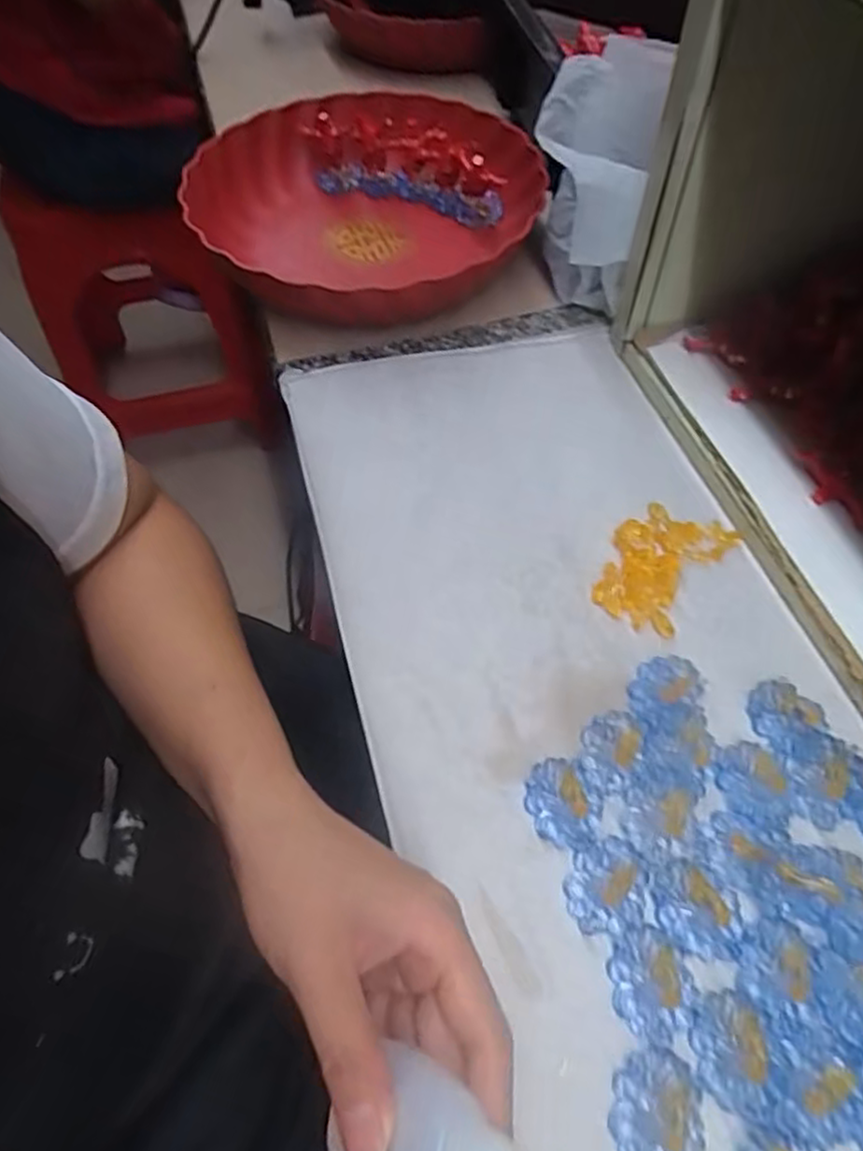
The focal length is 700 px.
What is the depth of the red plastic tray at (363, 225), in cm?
50.0
